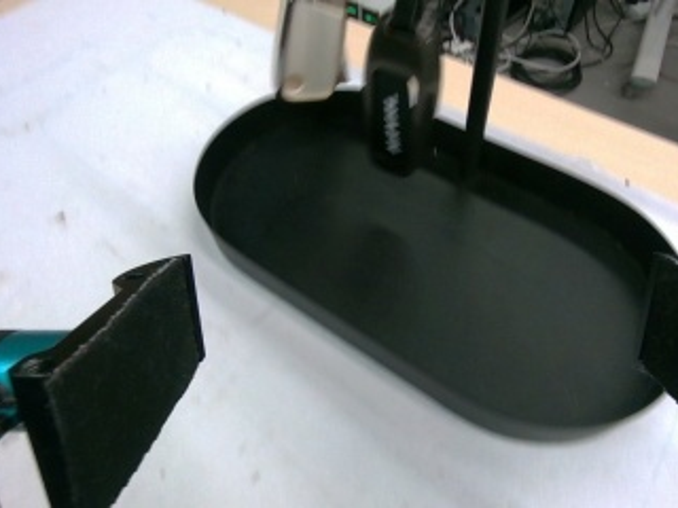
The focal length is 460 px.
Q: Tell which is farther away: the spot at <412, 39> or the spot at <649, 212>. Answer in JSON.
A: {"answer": "spot at <649, 212>"}
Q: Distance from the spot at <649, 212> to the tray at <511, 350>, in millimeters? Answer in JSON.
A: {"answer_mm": 140}
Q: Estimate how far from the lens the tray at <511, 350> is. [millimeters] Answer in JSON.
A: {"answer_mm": 237}
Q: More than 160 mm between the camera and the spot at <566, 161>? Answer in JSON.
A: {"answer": true}
